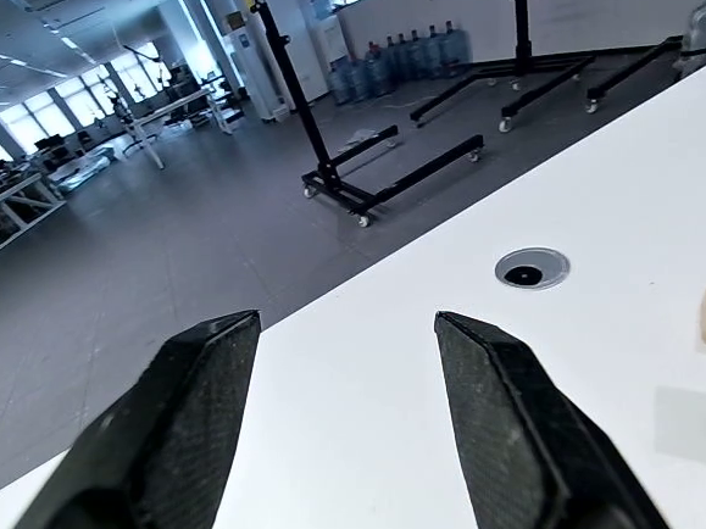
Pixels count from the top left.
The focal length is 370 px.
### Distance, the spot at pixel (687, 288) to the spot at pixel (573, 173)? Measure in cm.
20.2 cm

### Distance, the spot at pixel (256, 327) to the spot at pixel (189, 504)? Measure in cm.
4.3 cm

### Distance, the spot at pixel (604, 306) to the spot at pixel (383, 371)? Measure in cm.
17.2 cm

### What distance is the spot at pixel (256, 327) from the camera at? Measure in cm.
9.6 cm

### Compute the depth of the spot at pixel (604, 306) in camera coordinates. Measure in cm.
27.1 cm

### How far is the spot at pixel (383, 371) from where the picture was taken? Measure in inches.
11.6 in

